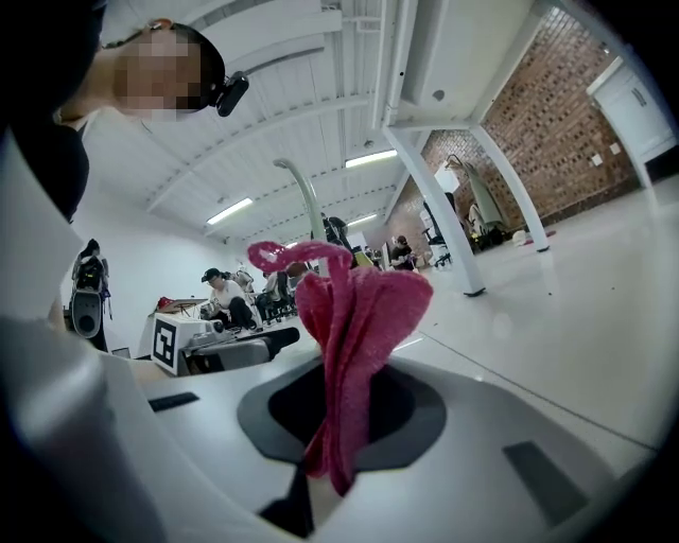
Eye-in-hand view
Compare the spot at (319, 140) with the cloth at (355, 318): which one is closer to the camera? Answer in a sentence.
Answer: In this photo, of the spot at (319, 140) and the cloth at (355, 318), the one closer to the camera is the cloth at (355, 318).
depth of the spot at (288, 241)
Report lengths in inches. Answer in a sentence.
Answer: In camera coordinates, the spot at (288, 241) has a depth of 237.1 inches.
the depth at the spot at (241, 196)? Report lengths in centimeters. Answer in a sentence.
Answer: The distance between the lens and the spot at (241, 196) is 311.8 centimeters.
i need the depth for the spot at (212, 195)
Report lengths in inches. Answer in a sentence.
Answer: Measured from the camera, the spot at (212, 195) is 104.0 inches away.
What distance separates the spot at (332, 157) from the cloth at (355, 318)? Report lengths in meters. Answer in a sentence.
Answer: The spot at (332, 157) and the cloth at (355, 318) are 3.871 meters apart.
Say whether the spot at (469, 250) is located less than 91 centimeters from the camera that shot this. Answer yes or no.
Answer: Yes.
